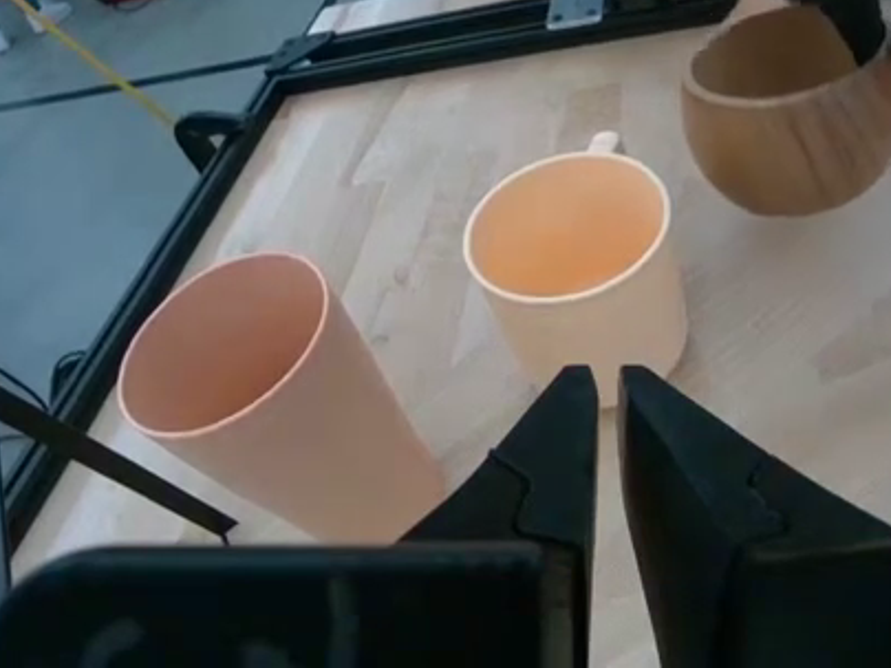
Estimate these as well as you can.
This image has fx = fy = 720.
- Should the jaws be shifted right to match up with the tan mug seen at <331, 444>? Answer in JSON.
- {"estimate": false}
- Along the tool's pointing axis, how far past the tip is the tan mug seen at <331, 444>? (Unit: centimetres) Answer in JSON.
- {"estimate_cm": 11.4}
